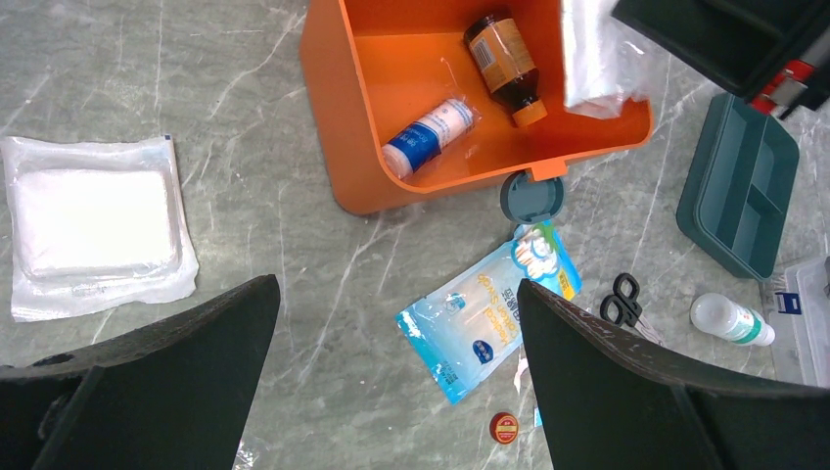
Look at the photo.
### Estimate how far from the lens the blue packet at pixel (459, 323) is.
35.6 centimetres

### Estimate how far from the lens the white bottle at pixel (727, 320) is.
45.3 centimetres

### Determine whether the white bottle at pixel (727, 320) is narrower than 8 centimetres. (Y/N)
Y

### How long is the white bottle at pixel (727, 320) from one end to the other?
10.2 centimetres

